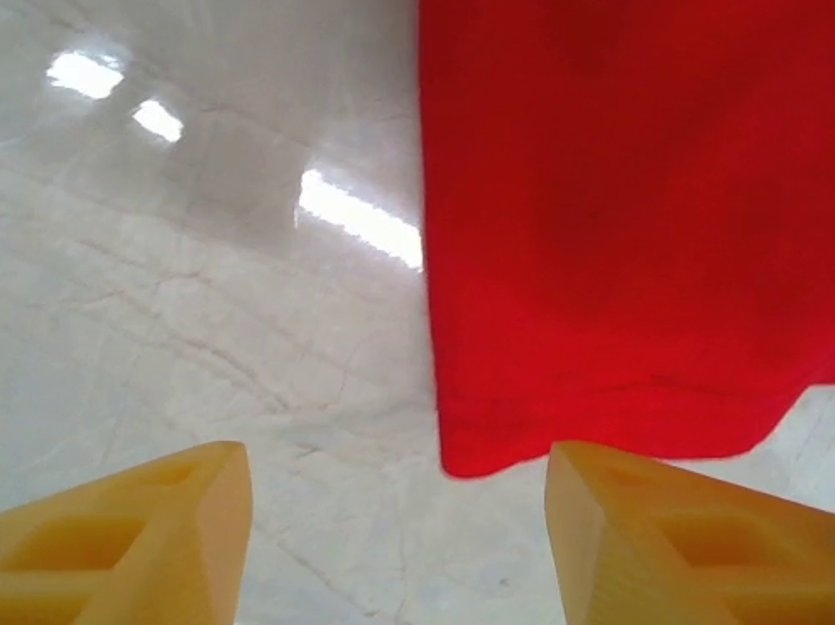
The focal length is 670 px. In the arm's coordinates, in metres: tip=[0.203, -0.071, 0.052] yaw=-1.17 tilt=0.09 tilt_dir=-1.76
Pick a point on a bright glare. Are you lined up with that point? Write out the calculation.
Bright glare: pixel (325, 201)
Spot straight below the gripper: (381, 312)
Gap right in the image ~ -0.009 m
Gap up in the image ~ 0.025 m
Image right, in the arm's axes = (cos(yaw), sin(yaw)) = (cos(-1.17), sin(-1.17)) = (0.390, -0.921)
Image up, in the arm's axes = (-sin(yaw), cos(yaw)) = (0.921, 0.390)
Move = gap right * image right + gap up * image up = -0.009 * (0.390, -0.921) + 0.025 * (0.921, 0.390) = (0.020, 0.018) m
New position = tip + move = (0.203, -0.071) + (0.020, 0.018) = (0.223, -0.053) m
Length of the move = sqrt(0.020**2 + 0.018**2) = 0.027 m
Lined up (within 0.02 m)? 0.027 >= 0.02, so no
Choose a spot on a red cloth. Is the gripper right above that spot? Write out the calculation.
Red cloth: pixel (682, 16)
Spot straight below the gripper: (381, 312)
Gap right in the image ~ 0.045 m
Gap up in the image ~ 0.056 m
Image right, in the arm's axes = (cos(yaw), sin(yaw)) = (cos(-1.17), sin(-1.17)) = (0.390, -0.921)
Image up, in the arm's axes = (-sin(yaw), cos(yaw)) = (0.921, 0.390)
Move = gap right * image right + gap up * image up = 0.045 * (0.390, -0.921) + 0.056 * (0.921, 0.390) = (0.069, -0.020) m
New position = tip + move = (0.203, -0.071) + (0.069, -0.020) = (0.272, -0.091) m
Length of the move = sqrt(0.069**2 + (-0.020)**2) = 0.072 m
Lined up (within 0.02 m)? 0.072 >= 0.02, so no
